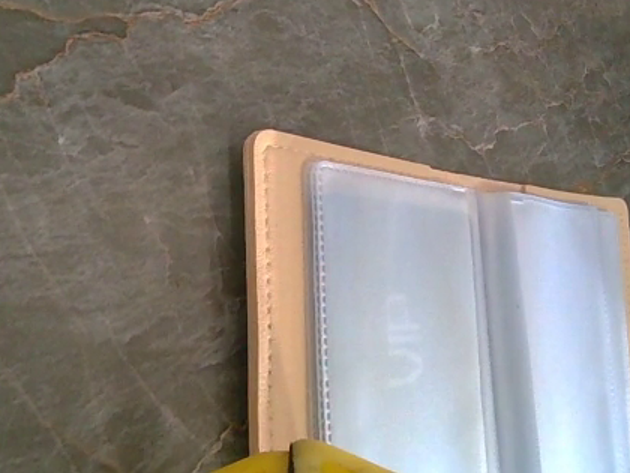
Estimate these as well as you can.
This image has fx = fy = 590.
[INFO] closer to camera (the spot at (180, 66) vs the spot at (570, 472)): the spot at (180, 66)
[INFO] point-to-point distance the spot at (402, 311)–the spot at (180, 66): 7.1 cm
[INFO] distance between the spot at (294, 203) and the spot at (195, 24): 4.3 cm
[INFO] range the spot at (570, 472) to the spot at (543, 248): 6.3 cm
